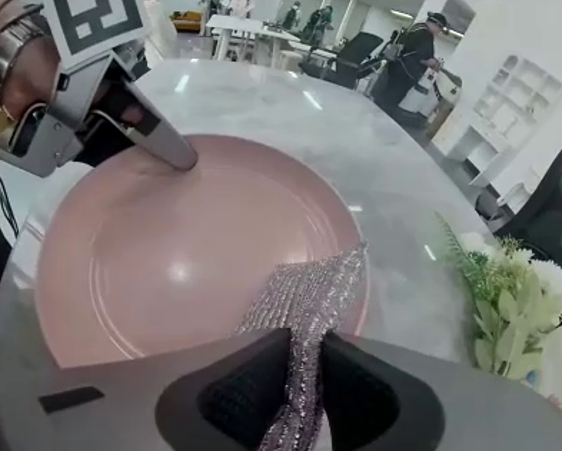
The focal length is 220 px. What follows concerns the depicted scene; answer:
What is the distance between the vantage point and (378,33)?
9.806ft

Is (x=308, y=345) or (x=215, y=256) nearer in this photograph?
(x=308, y=345)

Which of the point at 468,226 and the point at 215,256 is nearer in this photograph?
the point at 215,256

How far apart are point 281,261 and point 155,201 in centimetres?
13.2

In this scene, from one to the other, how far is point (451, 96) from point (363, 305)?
4027 mm

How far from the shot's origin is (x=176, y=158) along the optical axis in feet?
0.64

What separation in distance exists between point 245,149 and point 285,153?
0.04m

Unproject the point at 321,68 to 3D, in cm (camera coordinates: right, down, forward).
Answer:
(37.4, -160.6, 189.7)

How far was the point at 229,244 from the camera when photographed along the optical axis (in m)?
0.19

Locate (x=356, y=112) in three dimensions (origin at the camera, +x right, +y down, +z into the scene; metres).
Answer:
(0.190, -0.293, 0.499)

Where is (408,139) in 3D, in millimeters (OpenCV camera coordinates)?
(326, -225, 482)

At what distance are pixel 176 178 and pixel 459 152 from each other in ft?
12.38

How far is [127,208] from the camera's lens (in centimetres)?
18.3

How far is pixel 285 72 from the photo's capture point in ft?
1.94

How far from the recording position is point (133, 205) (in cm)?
18.7

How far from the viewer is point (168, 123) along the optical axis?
0.17m

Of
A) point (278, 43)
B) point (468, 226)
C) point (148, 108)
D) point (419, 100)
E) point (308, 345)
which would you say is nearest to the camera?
point (308, 345)

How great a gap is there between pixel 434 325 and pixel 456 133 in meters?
3.59

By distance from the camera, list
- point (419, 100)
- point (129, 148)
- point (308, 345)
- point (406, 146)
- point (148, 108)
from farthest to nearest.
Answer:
point (419, 100) → point (406, 146) → point (129, 148) → point (148, 108) → point (308, 345)

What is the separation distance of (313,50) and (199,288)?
2810 mm

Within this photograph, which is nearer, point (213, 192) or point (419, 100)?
point (213, 192)

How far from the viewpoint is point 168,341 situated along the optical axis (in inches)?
5.43

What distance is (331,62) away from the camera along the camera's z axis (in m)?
1.84
